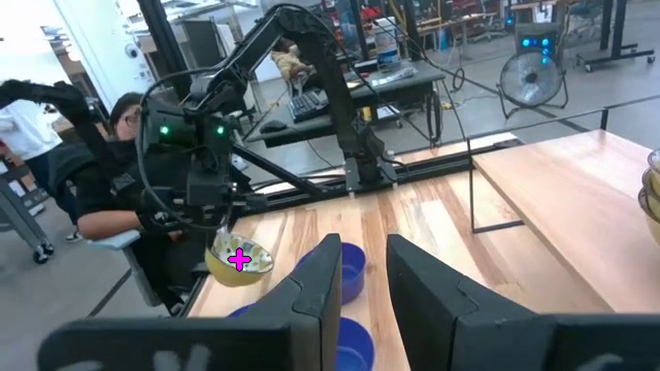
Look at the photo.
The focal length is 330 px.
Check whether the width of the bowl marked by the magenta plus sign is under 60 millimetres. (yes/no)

no

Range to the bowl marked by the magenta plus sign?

566 millimetres

